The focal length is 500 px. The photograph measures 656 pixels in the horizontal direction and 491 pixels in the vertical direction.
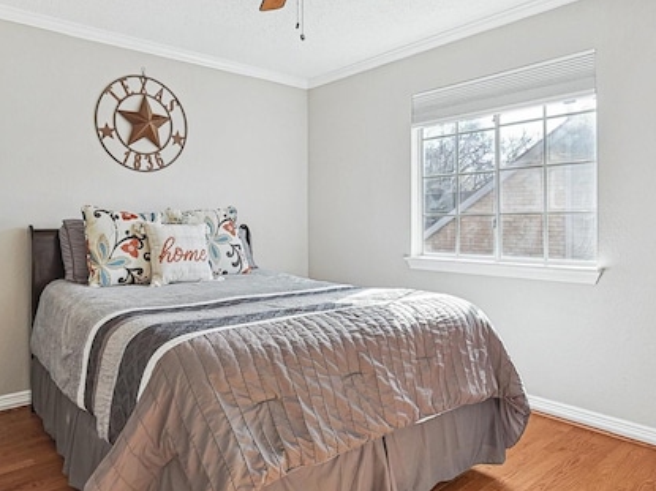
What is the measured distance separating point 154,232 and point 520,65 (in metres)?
2.41

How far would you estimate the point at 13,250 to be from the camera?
2.81 meters

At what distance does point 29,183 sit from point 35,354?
3.35 feet

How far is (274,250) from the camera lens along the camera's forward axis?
13.9ft

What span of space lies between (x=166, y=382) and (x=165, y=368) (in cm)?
4

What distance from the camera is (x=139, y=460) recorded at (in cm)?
141

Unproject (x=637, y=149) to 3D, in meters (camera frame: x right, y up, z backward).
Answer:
(1.55, 0.49, -2.69)

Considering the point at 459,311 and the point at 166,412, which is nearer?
the point at 166,412

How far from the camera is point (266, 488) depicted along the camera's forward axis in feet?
5.01

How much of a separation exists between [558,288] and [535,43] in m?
1.44

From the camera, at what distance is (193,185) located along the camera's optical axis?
3.66 m

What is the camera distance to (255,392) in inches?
57.2

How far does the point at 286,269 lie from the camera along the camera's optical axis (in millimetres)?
4338

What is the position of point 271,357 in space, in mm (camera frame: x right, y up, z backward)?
(-181, -346, -1549)

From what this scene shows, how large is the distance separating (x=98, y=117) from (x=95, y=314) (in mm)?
1688

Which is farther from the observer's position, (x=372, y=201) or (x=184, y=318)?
(x=372, y=201)

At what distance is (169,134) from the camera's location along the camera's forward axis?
3.50 meters

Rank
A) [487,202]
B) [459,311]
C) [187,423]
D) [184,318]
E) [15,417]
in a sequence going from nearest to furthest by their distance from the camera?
[187,423]
[184,318]
[459,311]
[15,417]
[487,202]

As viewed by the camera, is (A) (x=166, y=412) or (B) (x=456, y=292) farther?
(B) (x=456, y=292)

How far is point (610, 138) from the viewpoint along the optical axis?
2.77 meters

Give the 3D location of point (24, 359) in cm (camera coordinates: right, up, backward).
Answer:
(-185, -69, -288)

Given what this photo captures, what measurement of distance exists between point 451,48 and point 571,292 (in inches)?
68.7

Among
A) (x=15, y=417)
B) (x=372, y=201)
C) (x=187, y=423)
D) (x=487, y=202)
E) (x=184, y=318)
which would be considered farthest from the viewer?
(x=372, y=201)
